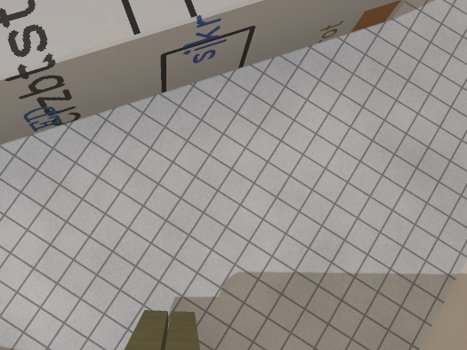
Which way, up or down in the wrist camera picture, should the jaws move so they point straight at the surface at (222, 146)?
up
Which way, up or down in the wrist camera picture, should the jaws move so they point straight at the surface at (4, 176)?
up
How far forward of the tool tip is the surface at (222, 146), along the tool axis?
roughly 3.4 centimetres
